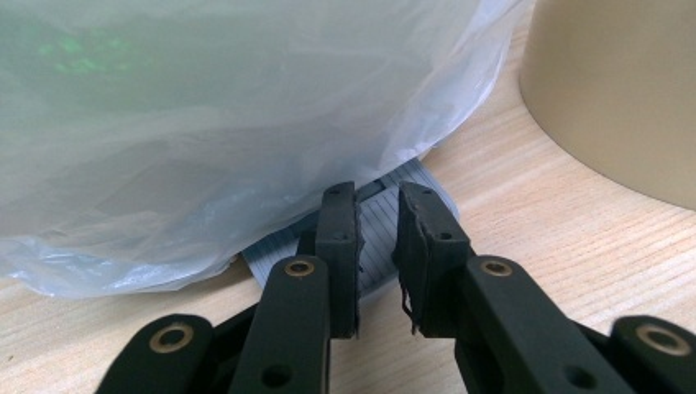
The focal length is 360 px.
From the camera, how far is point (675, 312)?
107mm

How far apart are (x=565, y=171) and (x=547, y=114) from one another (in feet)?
0.087

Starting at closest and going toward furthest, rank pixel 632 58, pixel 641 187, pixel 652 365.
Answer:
pixel 652 365 → pixel 632 58 → pixel 641 187

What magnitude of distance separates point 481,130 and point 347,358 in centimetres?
11.1

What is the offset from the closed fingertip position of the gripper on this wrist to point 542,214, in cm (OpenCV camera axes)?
(6.2, -0.1, 1.8)

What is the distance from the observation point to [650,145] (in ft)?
0.392

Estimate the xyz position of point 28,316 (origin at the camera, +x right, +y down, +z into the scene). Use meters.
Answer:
(-0.115, 0.043, 0.127)

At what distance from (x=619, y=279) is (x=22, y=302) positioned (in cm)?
20.9

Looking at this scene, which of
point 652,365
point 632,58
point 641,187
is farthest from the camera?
point 641,187

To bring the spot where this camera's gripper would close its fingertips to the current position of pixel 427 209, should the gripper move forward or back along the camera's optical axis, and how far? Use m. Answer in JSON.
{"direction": "back", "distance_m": 0.028}

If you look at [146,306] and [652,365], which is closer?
[652,365]

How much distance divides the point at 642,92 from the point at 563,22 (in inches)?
1.45

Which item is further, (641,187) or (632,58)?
(641,187)

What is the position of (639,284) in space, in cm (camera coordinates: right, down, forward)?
(9.3, 2.8, 11.3)

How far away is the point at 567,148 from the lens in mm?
147

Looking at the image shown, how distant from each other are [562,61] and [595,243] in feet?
0.224

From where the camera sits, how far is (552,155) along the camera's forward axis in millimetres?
147

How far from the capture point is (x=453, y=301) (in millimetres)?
74

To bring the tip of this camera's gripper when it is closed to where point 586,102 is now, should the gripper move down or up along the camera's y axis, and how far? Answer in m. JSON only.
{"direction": "up", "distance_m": 0.042}

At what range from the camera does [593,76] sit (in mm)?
122

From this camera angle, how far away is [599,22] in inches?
4.40

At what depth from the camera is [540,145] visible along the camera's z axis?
15.1cm

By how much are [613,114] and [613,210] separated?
0.115 feet

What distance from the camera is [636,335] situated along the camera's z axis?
5.1 centimetres

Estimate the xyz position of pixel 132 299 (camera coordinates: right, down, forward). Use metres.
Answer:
(-0.078, 0.037, 0.128)

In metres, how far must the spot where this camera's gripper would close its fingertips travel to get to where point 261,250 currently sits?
0.039
